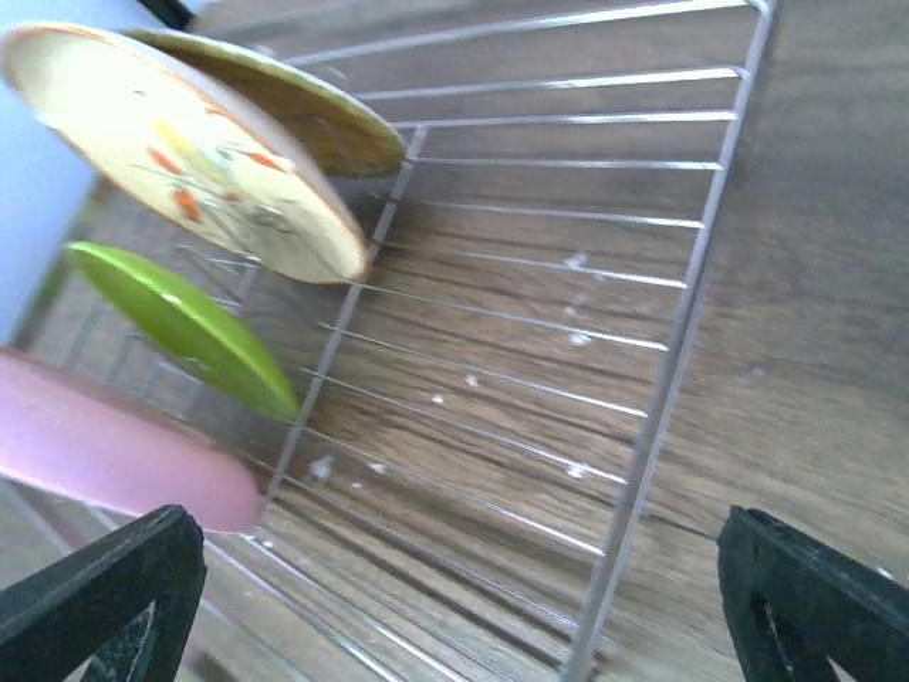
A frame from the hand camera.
Query: If someone looks at a mirrored copy of this photo, which side, left or right, should they search for the cream floral plate located at <185, 142>?
(A) right (B) left
Result: (A) right
Query: Which half, top or bottom, does the pink plate located at <80, 441> occupy after the frame is given a three-quarter turn clockwise?
(A) top (B) bottom
Result: (B) bottom
Query: Suppose the arm on whichever side of the frame is closer handles the pink plate located at <80, 441>. Is that the right-side arm?
(A) no (B) yes
Result: (A) no
